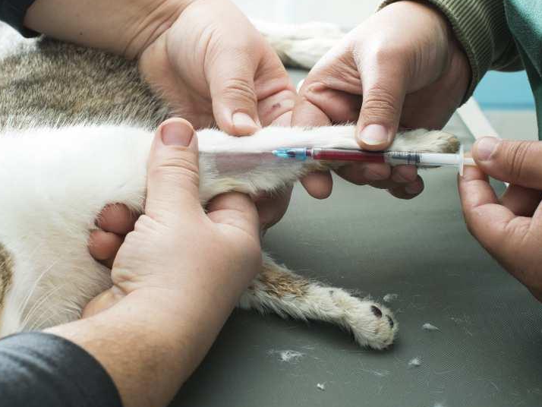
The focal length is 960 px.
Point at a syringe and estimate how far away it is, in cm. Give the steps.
Position in the image: (376, 156)
Edge pixels: (272, 152), (474, 162)
Apparent span = sqrt((474 - 272)^2 + (162 - 152)^2) = 202 px
Real span ≈ 10.3 cm
Distance from the camera = focal length * real span / apparent span = 960 * 10.3 / 202 = 49.0 cm
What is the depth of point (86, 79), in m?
0.59
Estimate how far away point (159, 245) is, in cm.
43.4
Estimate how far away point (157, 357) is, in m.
0.40
